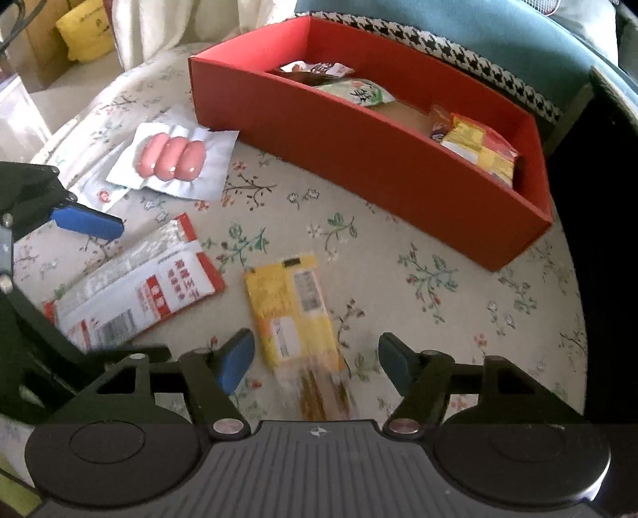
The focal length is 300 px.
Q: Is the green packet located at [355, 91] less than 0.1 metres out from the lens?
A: no
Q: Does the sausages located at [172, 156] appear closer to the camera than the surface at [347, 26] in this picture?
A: yes
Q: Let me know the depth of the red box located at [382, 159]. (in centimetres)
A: 17.7 centimetres
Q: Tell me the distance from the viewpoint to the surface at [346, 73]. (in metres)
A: 0.276 metres
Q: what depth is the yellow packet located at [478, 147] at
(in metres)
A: 0.198 metres
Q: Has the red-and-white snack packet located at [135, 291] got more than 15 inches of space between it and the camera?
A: no
